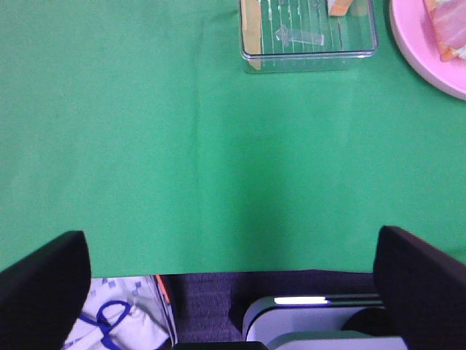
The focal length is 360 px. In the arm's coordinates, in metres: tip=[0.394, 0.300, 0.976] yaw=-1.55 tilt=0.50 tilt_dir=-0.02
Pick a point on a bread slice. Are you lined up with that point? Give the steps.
Bread slice: at (448, 54)
Spot straight below the gripper: (220, 224)
Error right in the picture ≈ 0.237 m
Error up in the picture ≈ 0.180 m
Picture right, in the arm's axes = (cos(yaw), sin(yaw)) = (cos(-1.55), sin(-1.55)) = (0.021, -1.000)
Picture up, in the arm's axes = (-sin(yaw), cos(yaw)) = (1.000, 0.021)
Move = error right × picture right + error up × picture up = 0.237 × (0.021, -1.000) + 0.180 × (1.000, 0.021) = (0.185, -0.233) m
New position = tip + move = (0.394, 0.300) + (0.185, -0.233) = (0.579, 0.067) m
Length of the move = √(0.185² + (-0.233)²) = 0.298 m
Lined up (within 0.02 m)? 0.298 ≥ 0.02, so no
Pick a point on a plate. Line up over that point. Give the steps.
Plate: at (411, 25)
Spot straight below the gripper: (220, 224)
Error right in the picture ≈ 0.208 m
Error up in the picture ≈ 0.219 m
Picture right, in the arm's axes = (cos(yaw), sin(yaw)) = (cos(-1.55), sin(-1.55)) = (0.021, -1.000)
Picture up, in the arm's axes = (-sin(yaw), cos(yaw)) = (1.000, 0.021)
Move = error right × picture right + error up × picture up = 0.208 × (0.021, -1.000) + 0.219 × (1.000, 0.021) = (0.223, -0.203) m
New position = tip + move = (0.394, 0.300) + (0.223, -0.203) = (0.617, 0.097) m
Length of the move = √(0.223² + (-0.203)²) = 0.302 m
Lined up already (within 0.02 m)? 0.302 ≥ 0.02, so no
